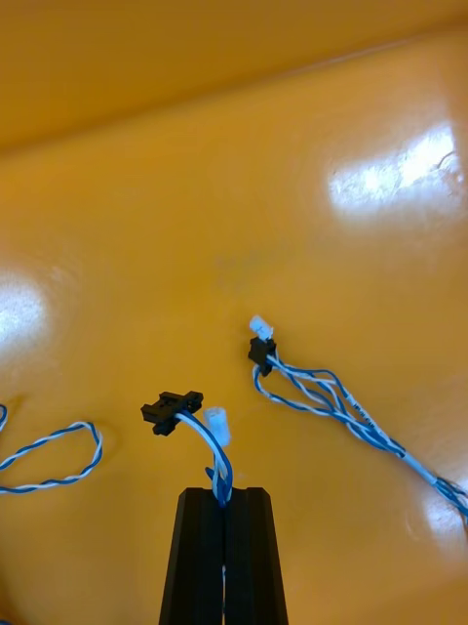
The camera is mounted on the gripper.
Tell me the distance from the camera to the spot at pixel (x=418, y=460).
Approximately 15.5 cm
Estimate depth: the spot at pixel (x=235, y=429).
Approximately 14.9 cm
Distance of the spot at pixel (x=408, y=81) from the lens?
Approximately 14.6 cm
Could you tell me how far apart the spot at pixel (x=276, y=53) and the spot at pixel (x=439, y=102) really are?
Approximately 6.7 cm
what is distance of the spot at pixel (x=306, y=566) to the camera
Approximately 15.5 cm
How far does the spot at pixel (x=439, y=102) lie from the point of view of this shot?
Approximately 14.8 cm
